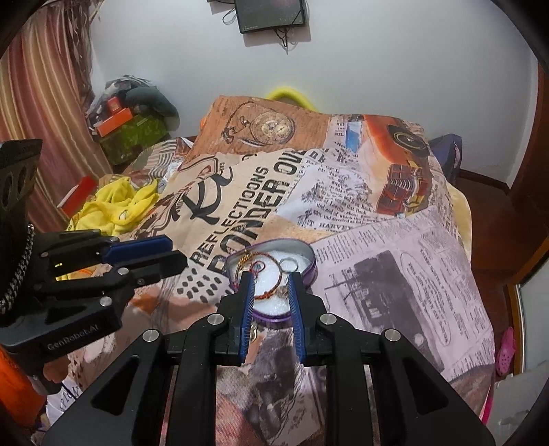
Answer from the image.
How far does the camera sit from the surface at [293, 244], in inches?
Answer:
9.6 inches
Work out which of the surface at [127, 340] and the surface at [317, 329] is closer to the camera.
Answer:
the surface at [317, 329]
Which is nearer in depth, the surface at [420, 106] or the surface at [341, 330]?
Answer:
the surface at [341, 330]
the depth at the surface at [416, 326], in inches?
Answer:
6.5 inches
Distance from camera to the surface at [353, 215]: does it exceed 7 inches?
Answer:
yes
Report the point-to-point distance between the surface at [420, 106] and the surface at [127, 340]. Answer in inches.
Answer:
64.4 inches
